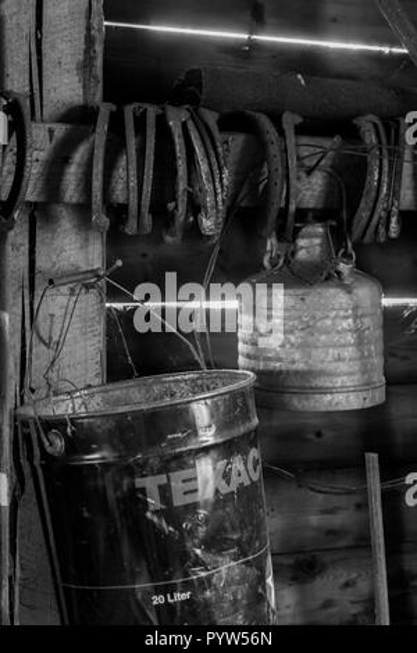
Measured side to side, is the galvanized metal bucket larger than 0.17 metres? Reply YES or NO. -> YES
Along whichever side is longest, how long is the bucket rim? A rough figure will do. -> About 0.3 metres.
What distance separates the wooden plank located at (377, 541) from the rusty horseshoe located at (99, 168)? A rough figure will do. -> Close to 0.7 metres.
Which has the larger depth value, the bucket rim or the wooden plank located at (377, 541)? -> I think the wooden plank.
